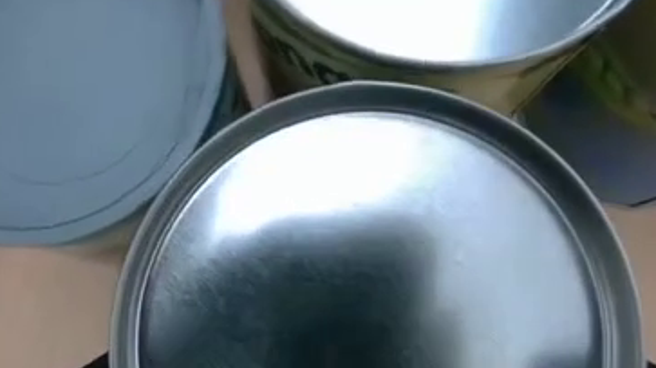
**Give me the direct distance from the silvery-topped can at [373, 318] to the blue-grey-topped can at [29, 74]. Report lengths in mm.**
Around 70 mm, point to point.

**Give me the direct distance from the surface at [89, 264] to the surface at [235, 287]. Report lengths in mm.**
Around 124 mm, point to point.

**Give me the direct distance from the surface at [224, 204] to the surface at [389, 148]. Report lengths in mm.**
Around 22 mm, point to point.

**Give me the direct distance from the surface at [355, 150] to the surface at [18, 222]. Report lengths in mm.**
Around 56 mm, point to point.

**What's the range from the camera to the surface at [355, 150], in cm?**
Estimated at 7.6 cm.

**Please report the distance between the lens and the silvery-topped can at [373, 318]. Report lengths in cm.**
7.1 cm, roughly.

